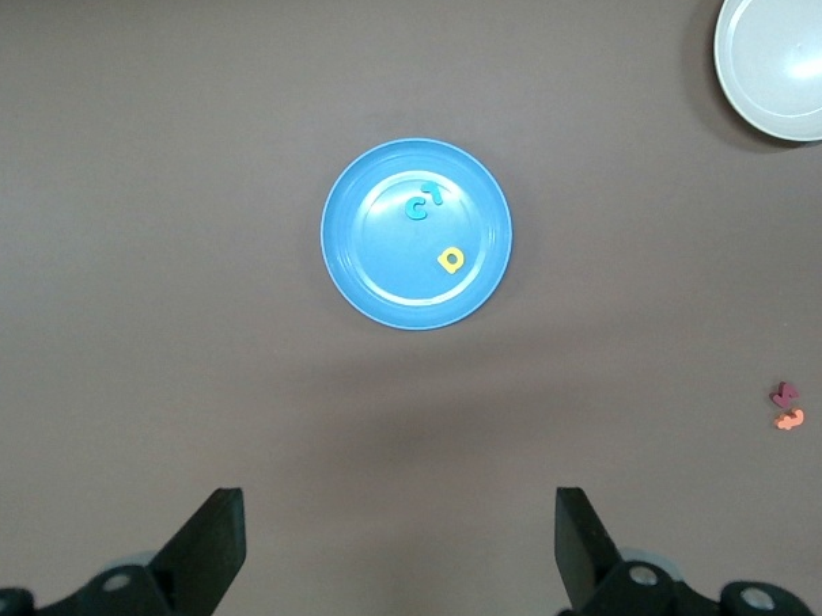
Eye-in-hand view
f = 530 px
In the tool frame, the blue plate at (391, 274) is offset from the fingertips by 4 centimetres left, 5 centimetres up and 41 centimetres forward.
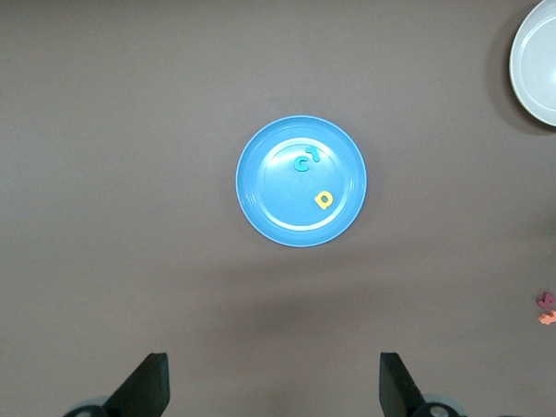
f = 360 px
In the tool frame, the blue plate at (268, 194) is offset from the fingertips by 4 centimetres left, 8 centimetres up and 40 centimetres forward.
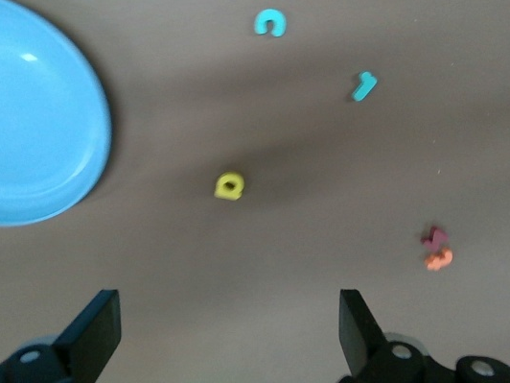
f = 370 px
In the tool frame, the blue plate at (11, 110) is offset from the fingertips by 20 centimetres left, 9 centimetres up and 16 centimetres forward.
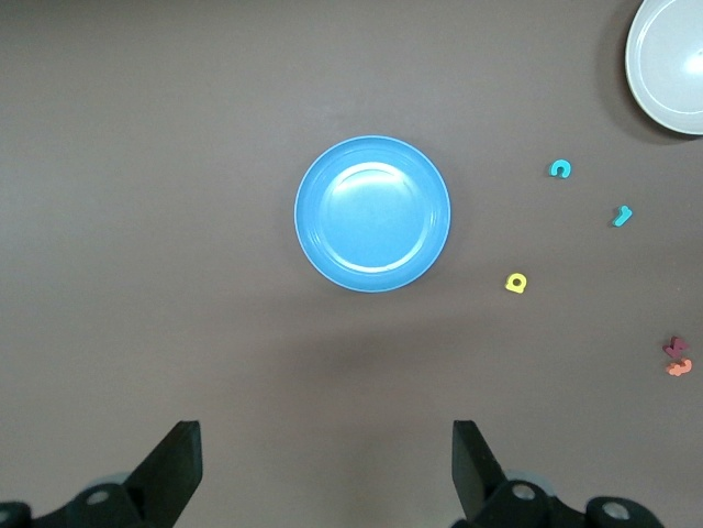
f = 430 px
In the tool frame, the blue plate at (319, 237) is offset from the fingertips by 4 centimetres left, 7 centimetres up and 40 centimetres forward.
